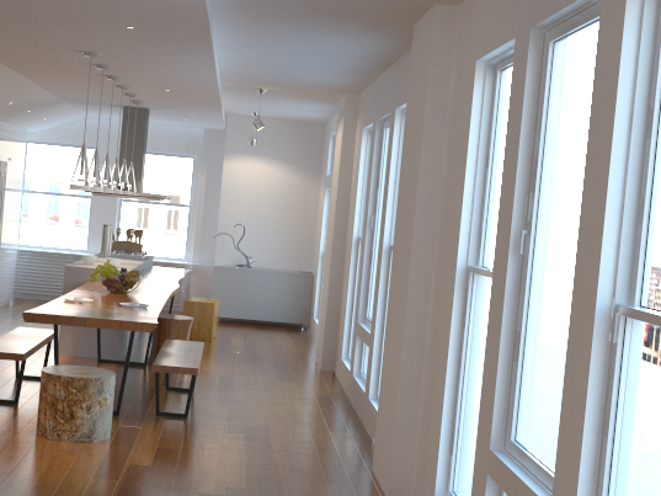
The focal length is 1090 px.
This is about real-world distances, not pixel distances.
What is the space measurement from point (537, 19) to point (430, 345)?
2.13 metres

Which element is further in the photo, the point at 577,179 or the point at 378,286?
the point at 378,286

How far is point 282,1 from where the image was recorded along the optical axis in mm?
6193

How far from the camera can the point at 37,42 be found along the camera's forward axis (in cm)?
747

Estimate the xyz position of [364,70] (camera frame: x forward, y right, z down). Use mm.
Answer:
(8825, 277, -1432)

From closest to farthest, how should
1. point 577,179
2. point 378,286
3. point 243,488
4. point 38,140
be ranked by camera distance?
point 577,179, point 243,488, point 378,286, point 38,140

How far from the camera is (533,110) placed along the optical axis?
434cm

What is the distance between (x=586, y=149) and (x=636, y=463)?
1012mm

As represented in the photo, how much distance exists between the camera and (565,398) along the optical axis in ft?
11.4

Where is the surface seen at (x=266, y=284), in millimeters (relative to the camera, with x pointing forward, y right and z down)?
(14093, -829, 477)

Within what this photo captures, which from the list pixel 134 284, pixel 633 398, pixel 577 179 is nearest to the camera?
pixel 633 398

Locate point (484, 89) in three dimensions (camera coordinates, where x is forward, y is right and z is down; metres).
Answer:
(5.30, 0.74, -0.77)

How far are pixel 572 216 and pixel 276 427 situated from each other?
4250 mm

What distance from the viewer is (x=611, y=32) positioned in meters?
3.36

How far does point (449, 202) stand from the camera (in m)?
5.64

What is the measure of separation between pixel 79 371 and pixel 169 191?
8371 millimetres

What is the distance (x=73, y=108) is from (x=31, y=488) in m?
8.33

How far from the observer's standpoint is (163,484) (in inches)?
231

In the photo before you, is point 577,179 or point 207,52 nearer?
point 577,179

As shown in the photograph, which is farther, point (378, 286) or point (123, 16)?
point (378, 286)

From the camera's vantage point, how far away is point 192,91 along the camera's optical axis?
391 inches

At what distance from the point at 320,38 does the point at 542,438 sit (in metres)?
4.11

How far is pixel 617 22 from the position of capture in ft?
10.9
